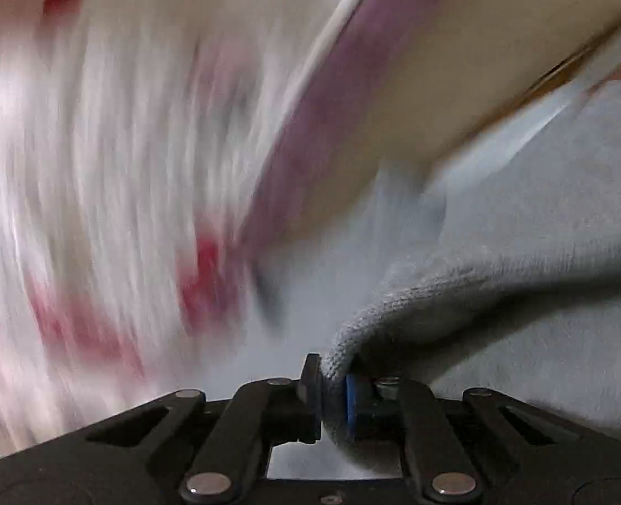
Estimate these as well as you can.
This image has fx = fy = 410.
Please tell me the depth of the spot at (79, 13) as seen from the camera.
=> 26 centimetres.
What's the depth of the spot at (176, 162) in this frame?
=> 35 centimetres.
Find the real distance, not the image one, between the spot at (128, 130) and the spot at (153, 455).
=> 33 centimetres.
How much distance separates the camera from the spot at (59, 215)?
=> 41 centimetres.
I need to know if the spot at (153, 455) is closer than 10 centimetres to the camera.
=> Yes.
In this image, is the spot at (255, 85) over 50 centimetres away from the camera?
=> No.
